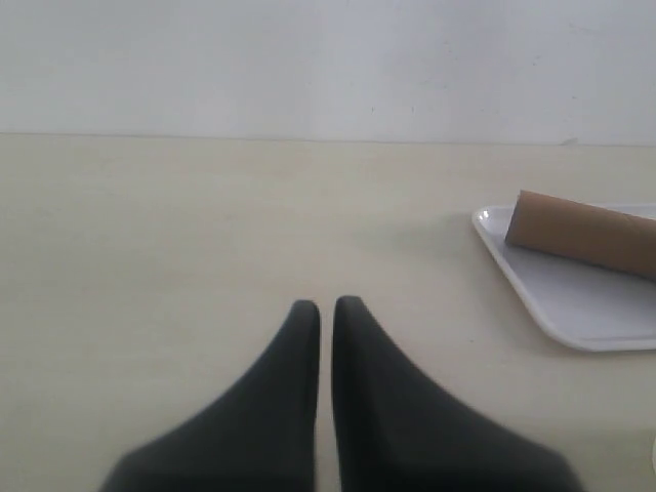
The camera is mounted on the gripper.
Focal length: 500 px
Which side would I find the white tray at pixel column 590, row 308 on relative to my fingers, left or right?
right

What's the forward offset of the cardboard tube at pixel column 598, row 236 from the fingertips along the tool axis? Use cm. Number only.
27.9

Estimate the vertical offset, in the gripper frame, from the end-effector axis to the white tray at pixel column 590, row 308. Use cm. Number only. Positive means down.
13.1

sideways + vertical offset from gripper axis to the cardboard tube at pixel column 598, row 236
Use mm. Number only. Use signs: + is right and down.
(217, 82)

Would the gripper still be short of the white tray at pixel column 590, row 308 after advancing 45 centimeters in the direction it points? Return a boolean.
false

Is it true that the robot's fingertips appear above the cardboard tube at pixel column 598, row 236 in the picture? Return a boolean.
false

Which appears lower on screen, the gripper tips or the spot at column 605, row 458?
the spot at column 605, row 458

